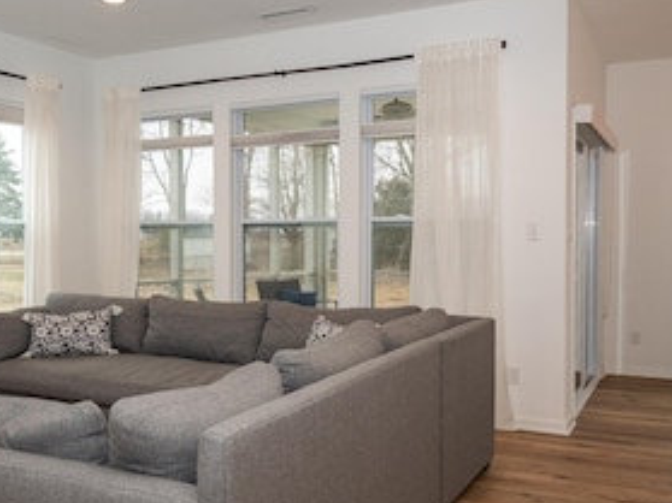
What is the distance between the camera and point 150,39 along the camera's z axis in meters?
6.19

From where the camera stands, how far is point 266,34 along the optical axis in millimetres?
6182

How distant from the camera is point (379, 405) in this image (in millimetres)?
2640

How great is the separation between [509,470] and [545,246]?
1.58 metres

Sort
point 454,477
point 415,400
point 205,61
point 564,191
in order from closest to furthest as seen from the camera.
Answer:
point 415,400, point 454,477, point 564,191, point 205,61

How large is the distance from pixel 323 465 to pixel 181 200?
4.69 m

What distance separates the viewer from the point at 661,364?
296 inches

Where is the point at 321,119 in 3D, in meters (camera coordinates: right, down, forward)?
(-0.13, -0.97, 6.14)

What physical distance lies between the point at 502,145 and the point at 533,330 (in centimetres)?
121

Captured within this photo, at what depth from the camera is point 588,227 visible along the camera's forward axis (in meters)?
6.51

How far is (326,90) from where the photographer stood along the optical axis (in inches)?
237

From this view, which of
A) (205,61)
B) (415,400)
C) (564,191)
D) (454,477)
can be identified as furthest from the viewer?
(205,61)

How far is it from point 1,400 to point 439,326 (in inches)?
88.6

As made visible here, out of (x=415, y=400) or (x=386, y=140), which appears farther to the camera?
(x=386, y=140)

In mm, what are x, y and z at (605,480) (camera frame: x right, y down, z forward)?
(1353, 1179, 4271)

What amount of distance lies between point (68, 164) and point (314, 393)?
489 cm

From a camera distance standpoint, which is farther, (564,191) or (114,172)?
(114,172)

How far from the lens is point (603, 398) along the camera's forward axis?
647cm

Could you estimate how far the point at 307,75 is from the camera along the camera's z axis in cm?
605

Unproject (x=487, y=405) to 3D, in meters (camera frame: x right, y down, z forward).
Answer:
(0.76, 0.80, 4.24)

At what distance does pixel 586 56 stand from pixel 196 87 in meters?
2.85

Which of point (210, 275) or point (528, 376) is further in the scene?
point (210, 275)

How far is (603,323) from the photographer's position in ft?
24.0
